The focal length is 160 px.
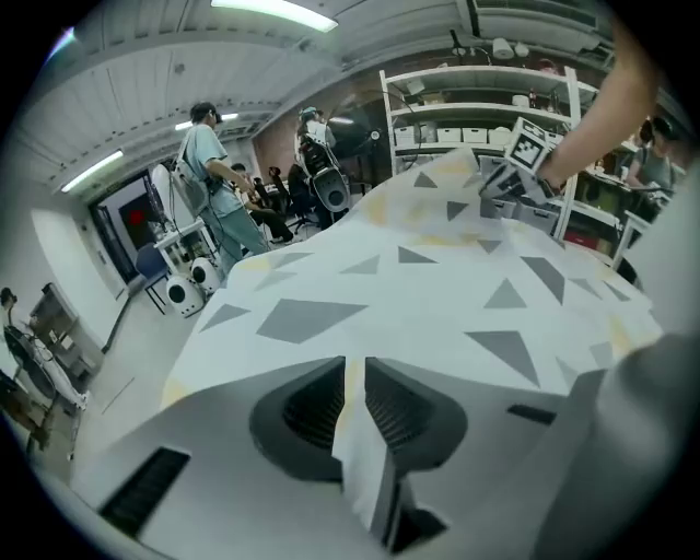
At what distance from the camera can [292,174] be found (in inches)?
88.79

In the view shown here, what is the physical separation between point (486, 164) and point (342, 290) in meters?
1.927

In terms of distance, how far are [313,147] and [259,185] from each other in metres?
2.438

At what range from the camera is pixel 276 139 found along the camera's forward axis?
10.345ft

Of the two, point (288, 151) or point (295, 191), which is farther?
point (288, 151)

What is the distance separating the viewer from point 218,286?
1.501m

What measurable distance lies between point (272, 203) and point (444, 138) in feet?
11.002

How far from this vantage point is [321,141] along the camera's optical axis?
1364mm

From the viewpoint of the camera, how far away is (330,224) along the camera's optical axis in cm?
202.5

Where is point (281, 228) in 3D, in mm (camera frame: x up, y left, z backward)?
(700, 956, -2088)

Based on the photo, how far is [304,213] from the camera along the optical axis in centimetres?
272.2

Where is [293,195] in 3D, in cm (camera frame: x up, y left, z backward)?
(131.0, 90.7, -232.3)

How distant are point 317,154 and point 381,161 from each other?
0.945 metres

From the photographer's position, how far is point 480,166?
3.833 ft

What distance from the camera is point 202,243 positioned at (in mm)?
2485

